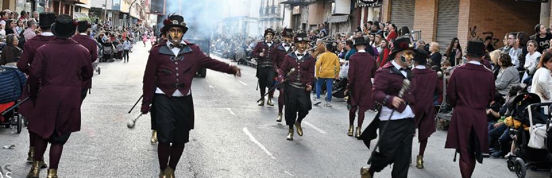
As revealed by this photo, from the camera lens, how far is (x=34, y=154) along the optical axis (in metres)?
8.14

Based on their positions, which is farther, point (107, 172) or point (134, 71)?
point (134, 71)

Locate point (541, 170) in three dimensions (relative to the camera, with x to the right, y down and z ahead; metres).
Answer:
(3.71, 1.14, 10.57)

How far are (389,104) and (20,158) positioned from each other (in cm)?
479

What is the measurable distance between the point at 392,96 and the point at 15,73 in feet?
22.3

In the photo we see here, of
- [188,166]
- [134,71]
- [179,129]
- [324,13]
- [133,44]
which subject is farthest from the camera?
[133,44]

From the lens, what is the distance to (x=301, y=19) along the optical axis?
49855 mm

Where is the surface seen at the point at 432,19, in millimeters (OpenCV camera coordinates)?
(5433, -2429, 26443)

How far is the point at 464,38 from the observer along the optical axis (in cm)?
2338

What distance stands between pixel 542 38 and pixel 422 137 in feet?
22.0

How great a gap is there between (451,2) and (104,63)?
17636 mm

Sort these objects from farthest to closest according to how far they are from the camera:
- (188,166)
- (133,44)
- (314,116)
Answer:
(133,44) > (314,116) > (188,166)

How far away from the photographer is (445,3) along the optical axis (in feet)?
84.2

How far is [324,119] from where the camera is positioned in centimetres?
1615

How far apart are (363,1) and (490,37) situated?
9.53 meters

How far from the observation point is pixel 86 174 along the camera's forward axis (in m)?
8.69

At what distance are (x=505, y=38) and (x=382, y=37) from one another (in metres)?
8.12

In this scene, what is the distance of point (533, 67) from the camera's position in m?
13.8

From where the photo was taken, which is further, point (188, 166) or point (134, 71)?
point (134, 71)

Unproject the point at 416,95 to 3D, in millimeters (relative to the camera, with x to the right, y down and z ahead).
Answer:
(1762, 80, 9525)

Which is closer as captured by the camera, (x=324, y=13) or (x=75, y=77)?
(x=75, y=77)

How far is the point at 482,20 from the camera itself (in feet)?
76.1

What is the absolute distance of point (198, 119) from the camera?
1444cm
